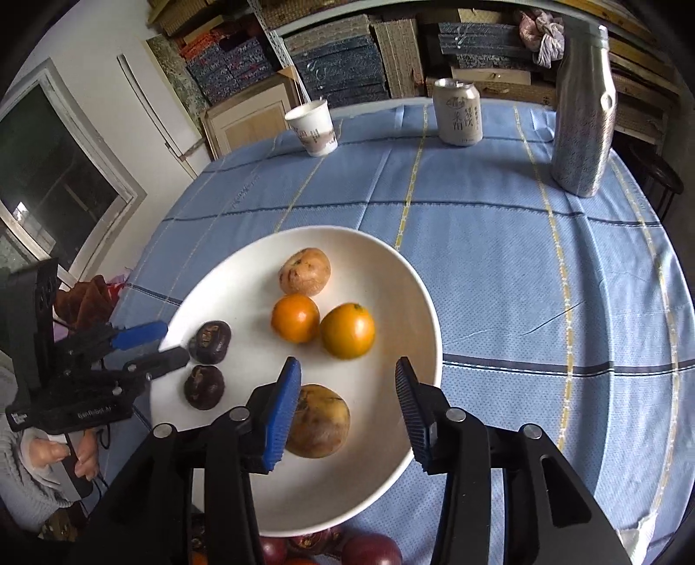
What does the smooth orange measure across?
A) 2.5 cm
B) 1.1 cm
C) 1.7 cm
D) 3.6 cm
D)
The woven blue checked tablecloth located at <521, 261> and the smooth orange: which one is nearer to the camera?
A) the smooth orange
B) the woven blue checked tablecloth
A)
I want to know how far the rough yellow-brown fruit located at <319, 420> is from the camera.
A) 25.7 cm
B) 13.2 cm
B)
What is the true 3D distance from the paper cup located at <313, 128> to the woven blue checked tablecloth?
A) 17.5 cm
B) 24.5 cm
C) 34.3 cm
C)
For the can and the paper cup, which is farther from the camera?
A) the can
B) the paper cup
B)
